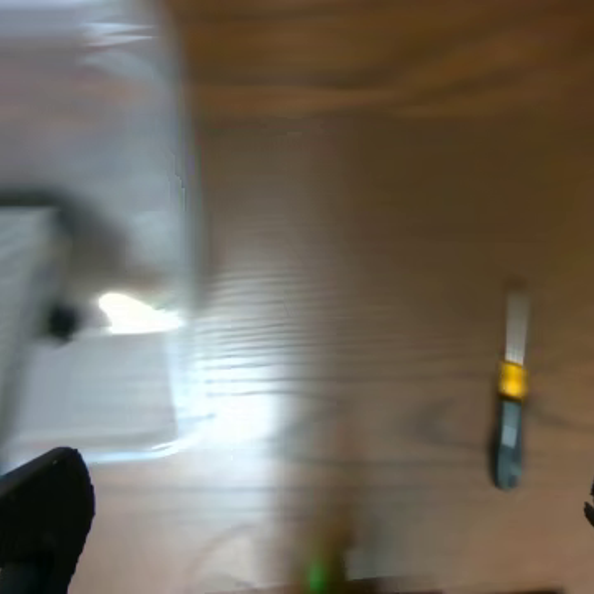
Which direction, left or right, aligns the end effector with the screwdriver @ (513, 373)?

Right

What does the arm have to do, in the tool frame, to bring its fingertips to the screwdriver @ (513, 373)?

11.5 cm right / 11.7 cm down / 22.0 cm forward

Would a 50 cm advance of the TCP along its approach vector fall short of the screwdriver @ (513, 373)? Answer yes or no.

No

